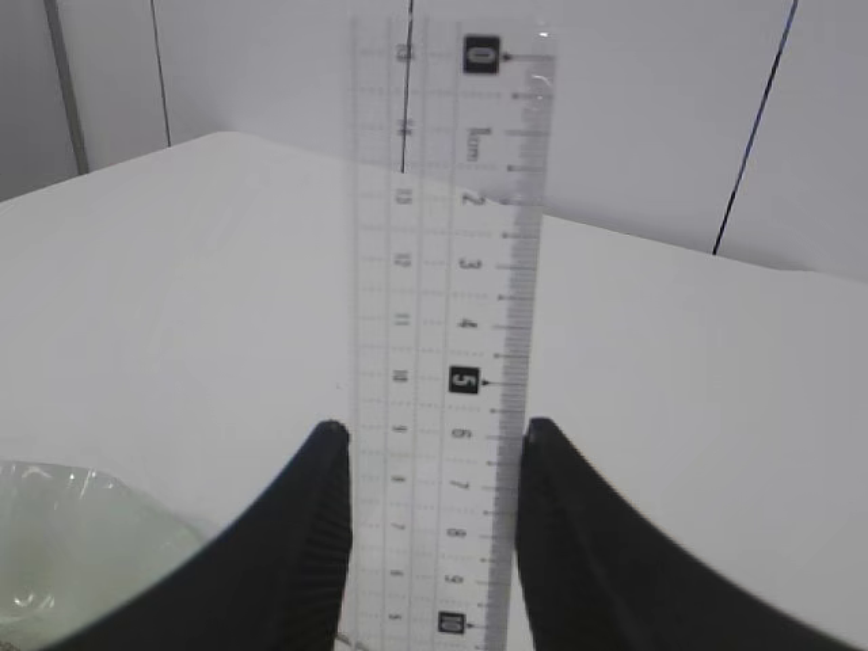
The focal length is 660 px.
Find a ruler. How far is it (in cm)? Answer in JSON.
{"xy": [450, 98], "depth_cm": 9.8}
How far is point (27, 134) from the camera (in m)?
1.078
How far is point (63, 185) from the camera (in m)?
0.796
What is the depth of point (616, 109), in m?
0.752
